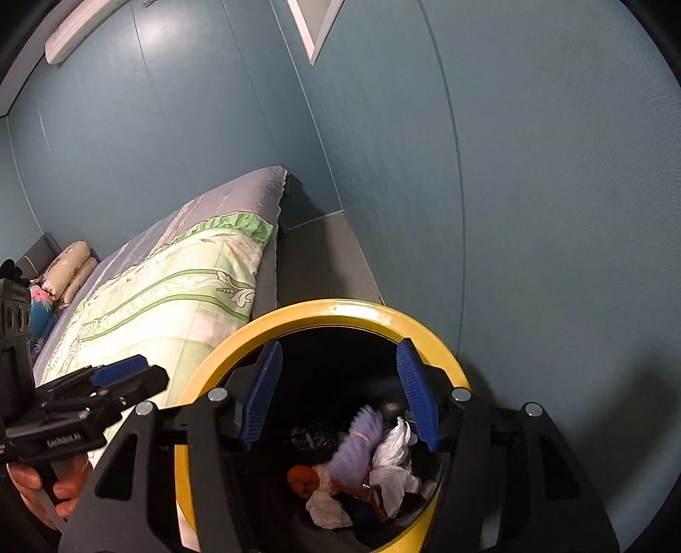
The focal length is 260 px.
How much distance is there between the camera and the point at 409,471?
0.238 metres

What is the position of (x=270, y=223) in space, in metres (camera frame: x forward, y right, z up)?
(0.920, -0.258, 0.194)

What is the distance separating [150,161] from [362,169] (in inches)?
62.39

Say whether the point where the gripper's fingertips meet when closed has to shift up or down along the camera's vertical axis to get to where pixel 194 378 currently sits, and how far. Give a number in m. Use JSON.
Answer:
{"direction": "down", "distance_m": 0.073}

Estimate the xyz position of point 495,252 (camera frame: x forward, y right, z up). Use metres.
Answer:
(0.155, 0.105, 0.016)

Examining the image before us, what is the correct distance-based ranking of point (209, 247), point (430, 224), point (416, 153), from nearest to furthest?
point (416, 153)
point (430, 224)
point (209, 247)

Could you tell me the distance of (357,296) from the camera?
1088 millimetres

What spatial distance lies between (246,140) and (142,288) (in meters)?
1.194

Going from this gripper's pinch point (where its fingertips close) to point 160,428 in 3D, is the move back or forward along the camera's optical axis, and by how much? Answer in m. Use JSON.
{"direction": "back", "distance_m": 0.072}

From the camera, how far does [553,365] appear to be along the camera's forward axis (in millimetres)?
110

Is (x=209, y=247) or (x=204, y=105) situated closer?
(x=209, y=247)

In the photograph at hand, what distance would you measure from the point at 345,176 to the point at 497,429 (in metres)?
0.959

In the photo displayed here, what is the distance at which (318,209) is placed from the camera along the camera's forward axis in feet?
5.624

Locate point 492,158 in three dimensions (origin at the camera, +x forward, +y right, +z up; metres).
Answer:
(0.119, 0.086, 0.067)

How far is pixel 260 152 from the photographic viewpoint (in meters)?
1.422

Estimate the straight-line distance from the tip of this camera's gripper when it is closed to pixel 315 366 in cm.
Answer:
18.7

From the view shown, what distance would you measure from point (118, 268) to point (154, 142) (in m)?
0.843

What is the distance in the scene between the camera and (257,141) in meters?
1.377

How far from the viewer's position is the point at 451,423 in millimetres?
66

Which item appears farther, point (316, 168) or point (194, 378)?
point (316, 168)

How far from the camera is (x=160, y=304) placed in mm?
419

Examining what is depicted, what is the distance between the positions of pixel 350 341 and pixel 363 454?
16.9 cm

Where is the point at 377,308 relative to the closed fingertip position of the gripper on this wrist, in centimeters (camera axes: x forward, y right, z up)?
(11.7, 3.4, 0.6)

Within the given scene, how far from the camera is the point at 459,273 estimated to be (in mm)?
230

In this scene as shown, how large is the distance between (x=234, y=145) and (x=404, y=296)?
1405 mm

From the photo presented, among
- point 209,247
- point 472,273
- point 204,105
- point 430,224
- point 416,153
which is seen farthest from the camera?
point 204,105

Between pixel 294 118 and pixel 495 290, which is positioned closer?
pixel 495 290
